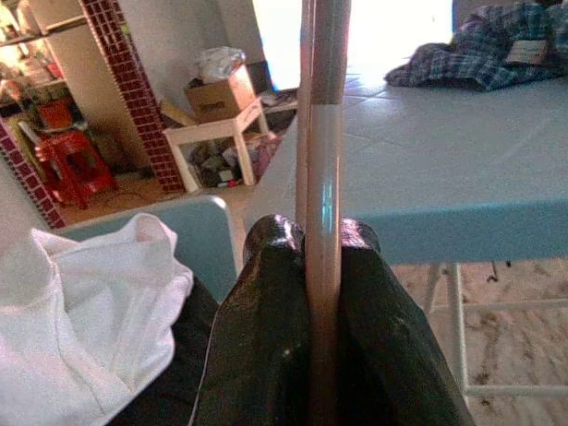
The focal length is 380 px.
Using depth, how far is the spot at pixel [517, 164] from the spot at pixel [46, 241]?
Approximately 40.2 cm

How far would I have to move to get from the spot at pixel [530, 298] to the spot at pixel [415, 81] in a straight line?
Approximately 89.1 cm

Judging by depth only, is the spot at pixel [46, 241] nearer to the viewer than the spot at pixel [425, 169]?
No

